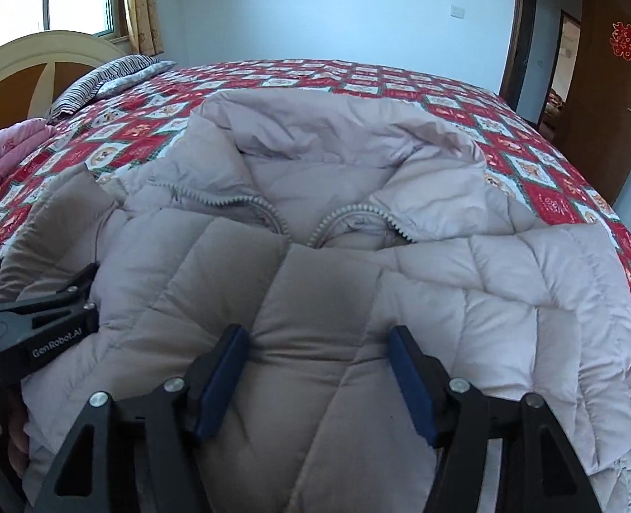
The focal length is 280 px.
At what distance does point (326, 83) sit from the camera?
530mm

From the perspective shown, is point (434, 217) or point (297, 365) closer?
point (297, 365)

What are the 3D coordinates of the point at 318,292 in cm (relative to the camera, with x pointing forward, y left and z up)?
(12.0, -0.1, -1.6)

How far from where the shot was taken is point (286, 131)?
0.22m

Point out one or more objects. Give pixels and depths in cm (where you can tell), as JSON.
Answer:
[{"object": "big bed", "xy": [551, 141]}, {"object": "big puffy coat", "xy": [483, 295], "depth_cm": 11.8}, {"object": "brown door", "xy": [614, 100]}]

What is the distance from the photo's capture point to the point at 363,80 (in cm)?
61.5

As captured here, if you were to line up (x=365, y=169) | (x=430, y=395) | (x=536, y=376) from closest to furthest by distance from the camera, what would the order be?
(x=430, y=395) → (x=536, y=376) → (x=365, y=169)

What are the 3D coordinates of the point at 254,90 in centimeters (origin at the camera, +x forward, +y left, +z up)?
(21.7, 5.5, 15.1)

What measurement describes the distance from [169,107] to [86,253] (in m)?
0.46

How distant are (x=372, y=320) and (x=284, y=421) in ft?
0.18

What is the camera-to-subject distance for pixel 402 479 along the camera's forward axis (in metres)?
0.07

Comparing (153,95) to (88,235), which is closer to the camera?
(88,235)

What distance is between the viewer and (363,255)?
14.0cm

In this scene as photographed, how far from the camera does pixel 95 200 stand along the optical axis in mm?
165

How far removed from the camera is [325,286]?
4.82 inches

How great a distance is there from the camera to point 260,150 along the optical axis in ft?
0.77

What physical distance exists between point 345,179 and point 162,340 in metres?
0.18

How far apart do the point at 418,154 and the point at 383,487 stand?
0.23m
